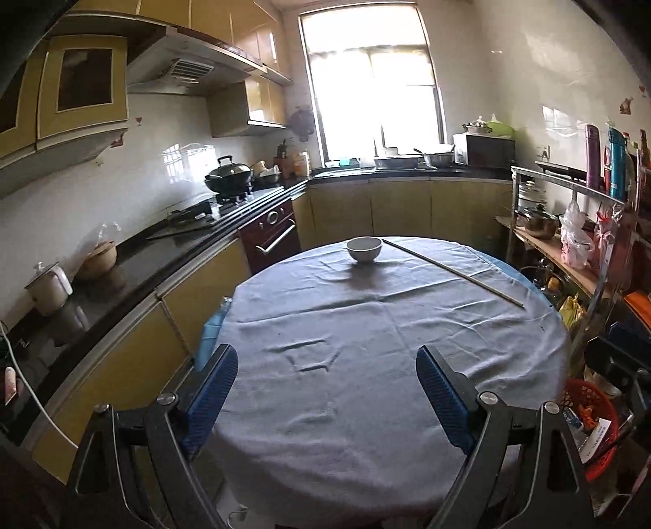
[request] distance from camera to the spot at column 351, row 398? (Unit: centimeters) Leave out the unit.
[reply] 36.4
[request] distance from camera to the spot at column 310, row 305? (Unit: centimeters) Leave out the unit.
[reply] 61.0
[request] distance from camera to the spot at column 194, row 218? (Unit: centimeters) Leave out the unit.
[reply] 97.7
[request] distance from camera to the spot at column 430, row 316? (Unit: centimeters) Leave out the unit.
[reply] 50.3
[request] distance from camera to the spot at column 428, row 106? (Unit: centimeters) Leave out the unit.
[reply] 173.6
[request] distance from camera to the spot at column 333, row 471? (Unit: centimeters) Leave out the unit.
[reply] 25.8
